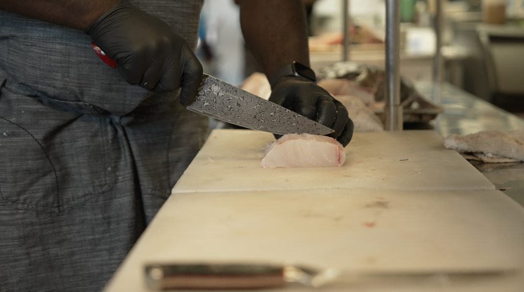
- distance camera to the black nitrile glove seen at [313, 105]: 93.2 cm
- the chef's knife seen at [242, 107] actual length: 34.3 cm
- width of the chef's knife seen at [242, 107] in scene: 4.6 cm
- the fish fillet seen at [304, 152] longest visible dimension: 10.0 cm
